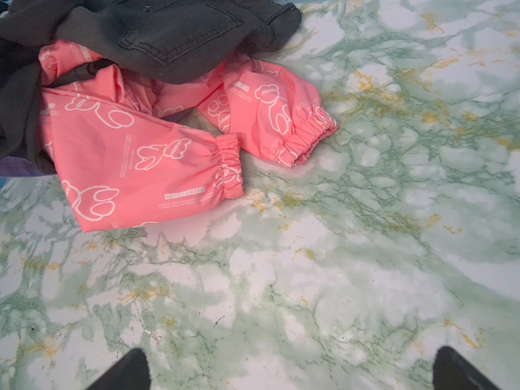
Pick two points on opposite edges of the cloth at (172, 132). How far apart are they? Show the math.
Actual size ≈ 28.0 cm
Opposite edges: (57, 170), (314, 87)
Size in the image = √((314 − 57)² + (170 − 87)²) = 270 px
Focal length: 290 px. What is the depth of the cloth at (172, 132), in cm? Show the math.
Distance from the camera = focal length × actual size / size in the image = 290 × 28.0 / 270 = 30.1 cm
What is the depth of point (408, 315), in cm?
23.3
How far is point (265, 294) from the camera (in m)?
0.279
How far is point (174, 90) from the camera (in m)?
0.370
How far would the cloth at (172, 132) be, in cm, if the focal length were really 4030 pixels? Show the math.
Distance from the camera = focal length × actual size / size in the image = 4030 × 28.0 / 270 = 417.9 cm
